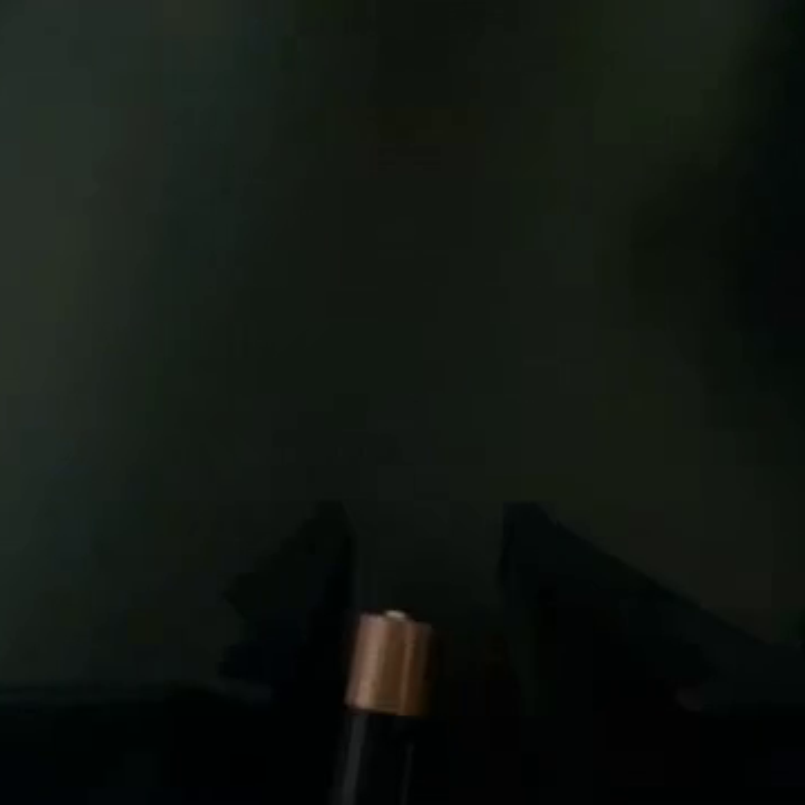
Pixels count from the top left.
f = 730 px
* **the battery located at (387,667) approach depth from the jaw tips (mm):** 10
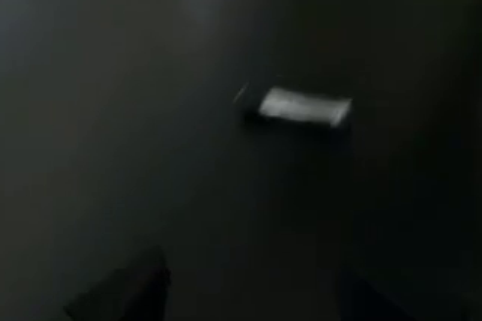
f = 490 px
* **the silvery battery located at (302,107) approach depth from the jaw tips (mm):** 104
